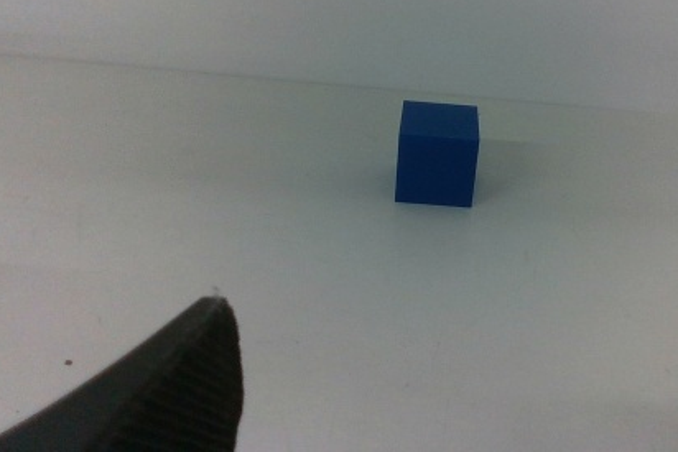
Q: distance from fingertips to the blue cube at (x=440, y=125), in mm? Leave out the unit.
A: 361
